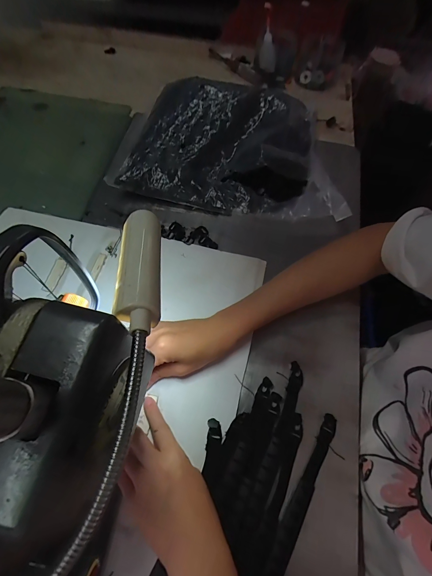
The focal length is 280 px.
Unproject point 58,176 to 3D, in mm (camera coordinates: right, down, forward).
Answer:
(-250, -177, 445)

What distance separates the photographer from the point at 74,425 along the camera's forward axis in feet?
0.376

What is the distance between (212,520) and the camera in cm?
23.2

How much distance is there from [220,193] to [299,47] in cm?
35.4

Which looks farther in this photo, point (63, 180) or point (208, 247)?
point (63, 180)

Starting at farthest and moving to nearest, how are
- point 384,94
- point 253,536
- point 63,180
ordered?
point 384,94 → point 63,180 → point 253,536

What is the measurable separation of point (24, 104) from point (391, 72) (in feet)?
2.900

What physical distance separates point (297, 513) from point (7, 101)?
2.539 feet

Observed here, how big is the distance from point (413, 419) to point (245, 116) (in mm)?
471

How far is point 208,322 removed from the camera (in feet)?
1.066

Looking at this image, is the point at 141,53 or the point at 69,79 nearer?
the point at 69,79

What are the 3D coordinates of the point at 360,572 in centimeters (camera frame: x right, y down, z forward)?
(17.3, 34.2, 33.7)

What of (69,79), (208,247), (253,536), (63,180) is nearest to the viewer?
(253,536)

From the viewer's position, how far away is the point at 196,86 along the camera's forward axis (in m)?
0.464

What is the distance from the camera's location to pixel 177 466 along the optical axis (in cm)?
25.0

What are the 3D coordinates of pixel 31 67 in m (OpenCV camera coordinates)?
(-0.377, -0.451, 0.573)

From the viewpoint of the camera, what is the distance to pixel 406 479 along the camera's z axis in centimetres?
26.4

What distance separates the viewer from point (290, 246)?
454 mm

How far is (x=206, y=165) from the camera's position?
1.407ft

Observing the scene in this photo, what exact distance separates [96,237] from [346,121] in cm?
52.5

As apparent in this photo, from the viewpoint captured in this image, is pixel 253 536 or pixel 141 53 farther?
pixel 141 53

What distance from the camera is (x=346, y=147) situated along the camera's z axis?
1.593 ft

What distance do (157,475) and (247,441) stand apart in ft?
0.335
